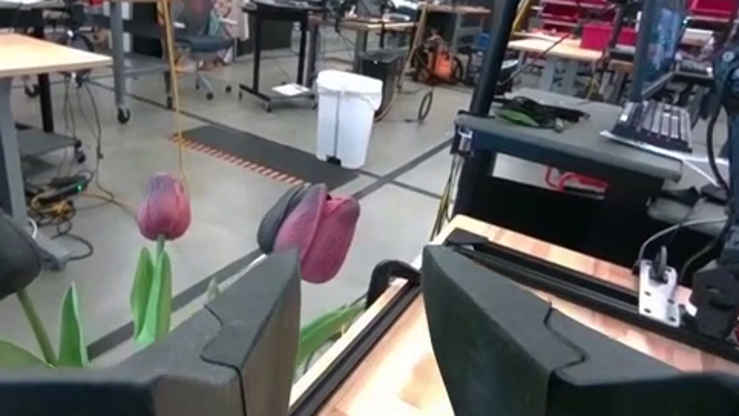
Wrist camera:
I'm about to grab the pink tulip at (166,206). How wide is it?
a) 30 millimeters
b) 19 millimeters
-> a
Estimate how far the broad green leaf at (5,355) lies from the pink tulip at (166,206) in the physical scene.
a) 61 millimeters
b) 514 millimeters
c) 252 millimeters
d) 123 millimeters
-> d
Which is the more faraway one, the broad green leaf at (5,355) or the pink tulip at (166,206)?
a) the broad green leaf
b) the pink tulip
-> b
